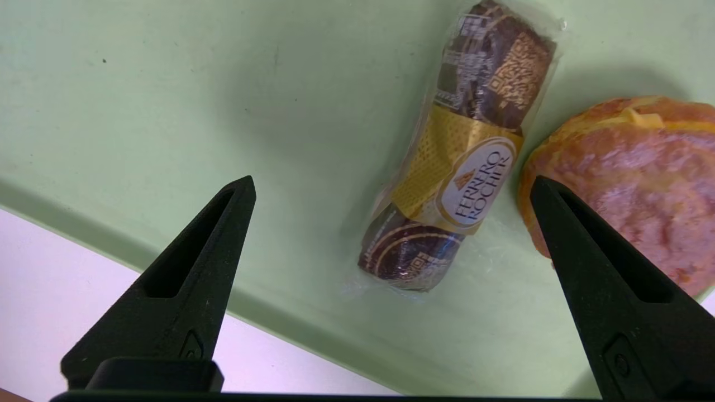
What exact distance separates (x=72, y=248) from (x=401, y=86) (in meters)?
0.193

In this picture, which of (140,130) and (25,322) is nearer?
(140,130)

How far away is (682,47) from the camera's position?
145mm

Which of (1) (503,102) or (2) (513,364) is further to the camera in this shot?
(2) (513,364)

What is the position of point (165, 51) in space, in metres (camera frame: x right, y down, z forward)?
(-0.086, -0.067, 0.158)

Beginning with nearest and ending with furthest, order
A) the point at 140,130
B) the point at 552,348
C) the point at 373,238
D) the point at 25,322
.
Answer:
the point at 373,238 < the point at 140,130 < the point at 552,348 < the point at 25,322

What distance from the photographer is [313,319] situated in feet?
0.645

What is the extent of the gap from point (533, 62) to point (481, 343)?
14.3 cm

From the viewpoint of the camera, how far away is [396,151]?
16.5 centimetres

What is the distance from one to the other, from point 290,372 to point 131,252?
0.110 meters

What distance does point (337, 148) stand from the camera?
167 mm

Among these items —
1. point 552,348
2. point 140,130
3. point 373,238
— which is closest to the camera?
point 373,238

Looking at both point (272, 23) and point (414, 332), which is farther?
point (414, 332)

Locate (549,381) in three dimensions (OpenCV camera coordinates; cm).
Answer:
(10.5, 9.9, 19.9)

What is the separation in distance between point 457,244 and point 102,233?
179 mm

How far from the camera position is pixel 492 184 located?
0.136 metres

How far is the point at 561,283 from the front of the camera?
9.9cm

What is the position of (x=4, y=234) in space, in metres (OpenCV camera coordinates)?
(-0.193, 0.017, 0.195)

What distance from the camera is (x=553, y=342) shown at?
0.627ft

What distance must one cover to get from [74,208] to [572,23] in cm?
24.9

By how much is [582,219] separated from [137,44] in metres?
0.184

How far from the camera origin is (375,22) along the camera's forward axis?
14.9 centimetres

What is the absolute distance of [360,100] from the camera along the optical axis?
159 millimetres
